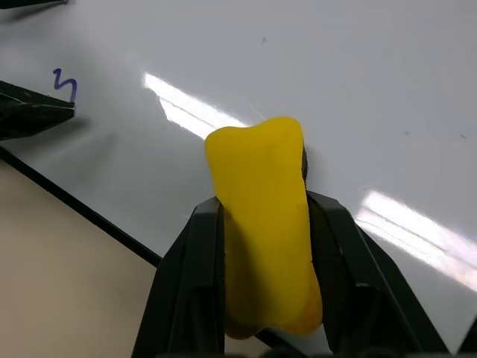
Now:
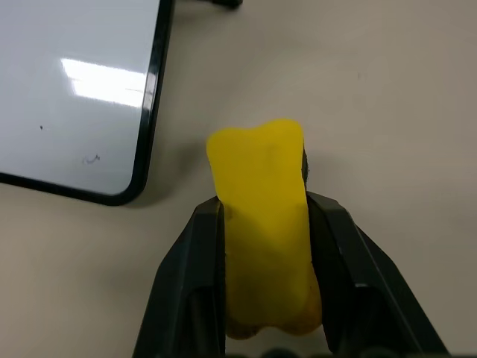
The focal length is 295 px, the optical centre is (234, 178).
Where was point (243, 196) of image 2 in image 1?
moved
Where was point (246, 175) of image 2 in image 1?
moved
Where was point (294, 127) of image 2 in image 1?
moved
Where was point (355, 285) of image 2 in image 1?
on the gripper
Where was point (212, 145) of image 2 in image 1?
moved
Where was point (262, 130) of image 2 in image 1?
moved
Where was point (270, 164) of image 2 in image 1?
moved
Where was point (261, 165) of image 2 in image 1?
moved
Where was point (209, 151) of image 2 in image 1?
moved
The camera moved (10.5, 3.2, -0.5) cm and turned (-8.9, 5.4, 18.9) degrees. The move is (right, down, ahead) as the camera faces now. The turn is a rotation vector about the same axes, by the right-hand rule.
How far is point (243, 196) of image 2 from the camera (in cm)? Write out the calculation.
Match in image 1: it moved, so can't triangulate
Depth by eye ≈ 8.9 cm
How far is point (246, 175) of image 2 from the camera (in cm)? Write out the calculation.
Match in image 1: it moved, so can't triangulate
Depth by eye ≈ 9.2 cm
